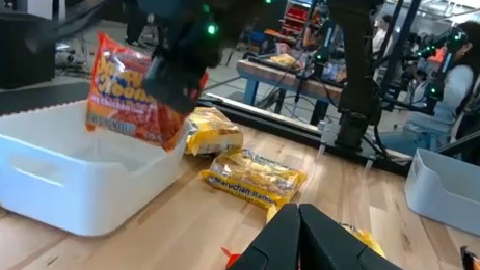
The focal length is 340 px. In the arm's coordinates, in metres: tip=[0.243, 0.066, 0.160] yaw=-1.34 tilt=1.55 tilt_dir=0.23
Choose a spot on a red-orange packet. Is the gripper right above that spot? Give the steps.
Red-orange packet: at (125, 110)
Going straight down, the gripper lands: below the image
Error right in the image ≈ -0.171 m
Error up in the image ≈ 0.287 m
Image right, in the arm's axes = (cos(yaw), sin(yaw)) = (cos(-1.34), sin(-1.34)) = (0.229, -0.973)
Image up, in the arm's axes = (-sin(yaw), cos(yaw)) = (0.973, 0.229)
Move = error right × image right + error up × image up = -0.171 × (0.229, -0.973) + 0.287 × (0.973, 0.229) = (0.240, 0.232) m
Target = tip + move = (0.243, 0.066) + (0.240, 0.232) = (0.483, 0.298) m
Length of the move = √(0.240² + 0.232²) = 0.334 m
Lined up (within 0.02 m)? 0.334 ≥ 0.02, so no
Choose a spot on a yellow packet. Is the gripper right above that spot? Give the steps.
Yellow packet: at (256, 179)
Going straight down, the gripper lands: below the image
Error right in the image ≈ -0.002 m
Error up in the image ≈ 0.351 m
Image right, in the arm's axes = (cos(yaw), sin(yaw)) = (cos(-1.34), sin(-1.34)) = (0.229, -0.973)
Image up, in the arm's axes = (-sin(yaw), cos(yaw)) = (0.973, 0.229)
Move = error right × image right + error up × image up = -0.002 × (0.229, -0.973) + 0.351 × (0.973, 0.229) = (0.341, 0.082) m
Target = tip + move = (0.243, 0.066) + (0.341, 0.082) = (0.584, 0.148) m
Length of the move = √(0.341² + 0.082²) = 0.351 m
Lined up (within 0.02 m)? 0.351 ≥ 0.02, so no
